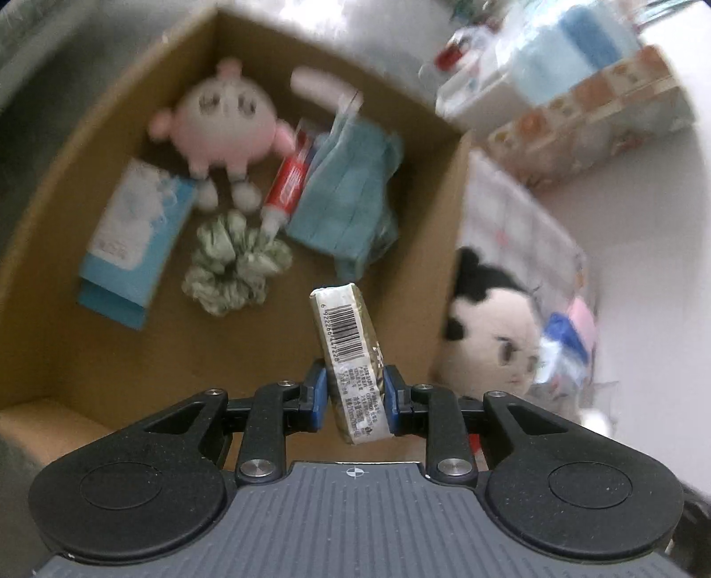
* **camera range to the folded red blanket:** no folded red blanket in this image
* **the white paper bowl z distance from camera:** can't see any white paper bowl
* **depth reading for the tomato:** not found
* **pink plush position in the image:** [221, 120]
